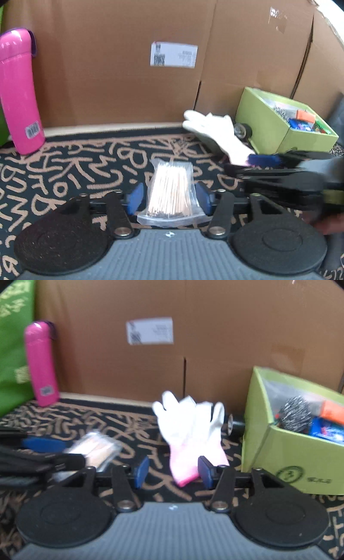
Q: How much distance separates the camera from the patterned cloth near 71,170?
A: 18.3 centimetres
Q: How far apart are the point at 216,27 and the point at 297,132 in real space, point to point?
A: 21.5 centimetres
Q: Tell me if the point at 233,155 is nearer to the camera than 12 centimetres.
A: nope
